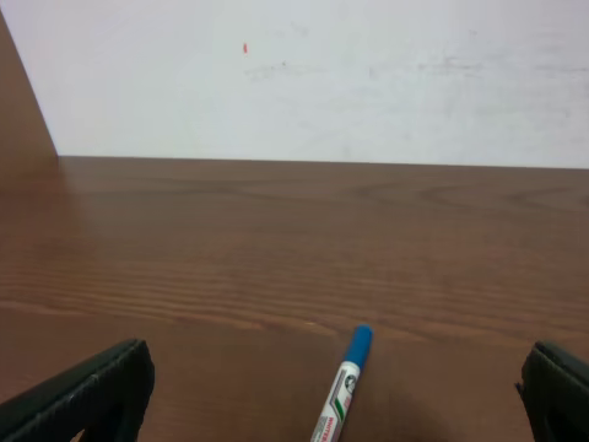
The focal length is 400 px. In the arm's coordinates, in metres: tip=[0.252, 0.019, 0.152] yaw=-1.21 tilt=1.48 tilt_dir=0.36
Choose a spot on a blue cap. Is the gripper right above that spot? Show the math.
Blue cap: at (356, 355)
Where the gripper would land: below the image
Error right in the image ~ 0.014 m
Error up in the image ~ 0.131 m
Image right, in the arm's axes = (cos(yaw), sin(yaw)) = (cos(-1.21), sin(-1.21)) = (0.353, -0.936)
Image up, in the arm's axes = (-sin(yaw), cos(yaw)) = (0.936, 0.353)
Move = error right * image right + error up * image up = 0.014 * (0.353, -0.936) + 0.131 * (0.936, 0.353) = (0.128, 0.033) m
New position = tip + move = (0.252, 0.019) + (0.128, 0.033) = (0.380, 0.052) m
Length of the move = sqrt(0.128**2 + 0.033**2) = 0.132 m
Lined up (within 0.02 m)? 0.132 >= 0.02, so no
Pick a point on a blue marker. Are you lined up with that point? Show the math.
Blue marker: at (339, 398)
Where the gripper would land: below the image
Error right in the image ~ 0.002 m
Error up in the image ~ 0.096 m
Image right, in the arm's axes = (cos(yaw), sin(yaw)) = (cos(-1.21), sin(-1.21)) = (0.353, -0.936)
Image up, in the arm's axes = (-sin(yaw), cos(yaw)) = (0.936, 0.353)
Move = error right * image right + error up * image up = 0.002 * (0.353, -0.936) + 0.096 * (0.936, 0.353) = (0.091, 0.032) m
New position = tip + move = (0.252, 0.019) + (0.091, 0.032) = (0.343, 0.051) m
Length of the move = sqrt(0.091**2 + 0.032**2) = 0.096 m
Lined up (within 0.02 m)? 0.096 >= 0.02, so no
